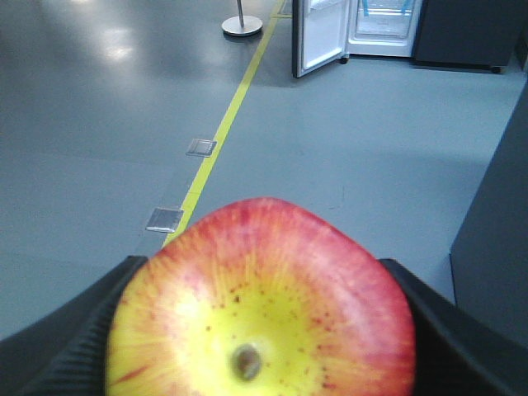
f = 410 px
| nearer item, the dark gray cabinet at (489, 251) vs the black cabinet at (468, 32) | the dark gray cabinet |
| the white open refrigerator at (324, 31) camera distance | 213.6 cm |
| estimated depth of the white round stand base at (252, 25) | 276.3 cm |
